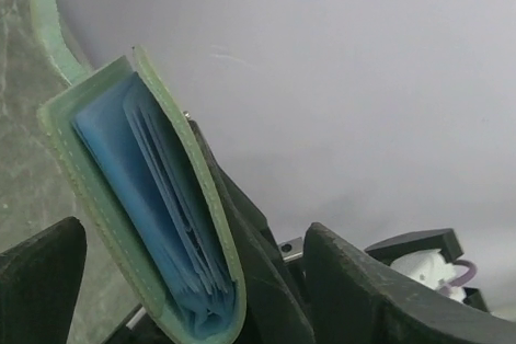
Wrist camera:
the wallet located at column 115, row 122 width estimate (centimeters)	3
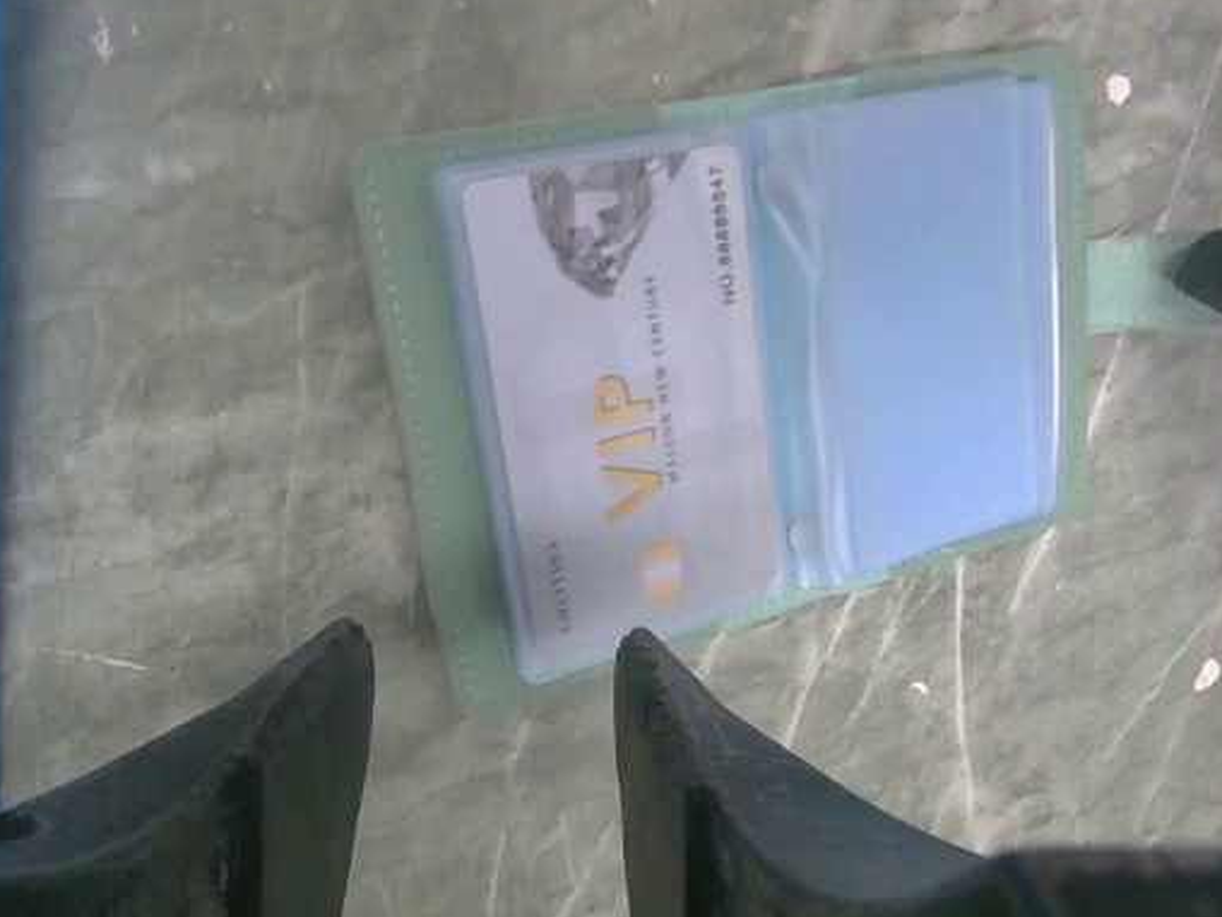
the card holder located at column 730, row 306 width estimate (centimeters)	10
